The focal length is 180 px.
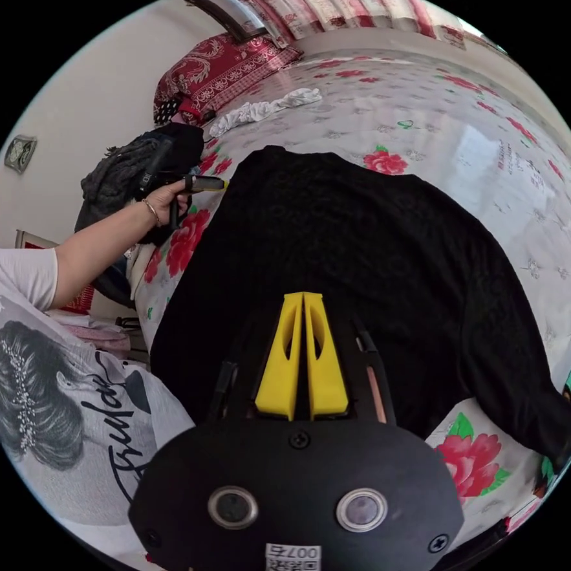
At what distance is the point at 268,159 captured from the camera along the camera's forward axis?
35.5 cm

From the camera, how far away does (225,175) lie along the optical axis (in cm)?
44.4

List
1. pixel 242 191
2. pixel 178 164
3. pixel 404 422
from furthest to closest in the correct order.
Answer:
1. pixel 178 164
2. pixel 242 191
3. pixel 404 422

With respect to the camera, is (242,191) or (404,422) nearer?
(404,422)

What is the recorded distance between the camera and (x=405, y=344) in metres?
0.17

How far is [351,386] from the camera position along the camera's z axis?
59 mm

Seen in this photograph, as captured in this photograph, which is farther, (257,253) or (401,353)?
(257,253)

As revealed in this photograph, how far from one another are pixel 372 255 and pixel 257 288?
0.17 metres

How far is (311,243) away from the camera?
259 millimetres

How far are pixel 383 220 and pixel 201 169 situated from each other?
25.09 inches

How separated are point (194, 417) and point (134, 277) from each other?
525 millimetres

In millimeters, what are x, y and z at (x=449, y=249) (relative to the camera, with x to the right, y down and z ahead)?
(212, -52, 173)

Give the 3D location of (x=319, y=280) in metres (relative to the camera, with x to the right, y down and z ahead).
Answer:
(0.046, -0.007, 0.238)

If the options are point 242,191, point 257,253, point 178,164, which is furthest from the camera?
point 178,164

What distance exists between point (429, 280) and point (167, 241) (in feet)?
2.10

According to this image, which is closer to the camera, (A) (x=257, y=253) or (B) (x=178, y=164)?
(A) (x=257, y=253)

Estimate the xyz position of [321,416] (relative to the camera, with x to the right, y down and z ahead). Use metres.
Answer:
(0.013, 0.047, 0.054)

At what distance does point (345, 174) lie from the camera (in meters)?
0.27

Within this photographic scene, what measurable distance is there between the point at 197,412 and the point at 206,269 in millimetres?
284

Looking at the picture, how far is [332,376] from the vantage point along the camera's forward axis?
0.07 metres

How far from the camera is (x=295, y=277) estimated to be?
253 millimetres

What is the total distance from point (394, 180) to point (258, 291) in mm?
281

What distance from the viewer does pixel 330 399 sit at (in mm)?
57
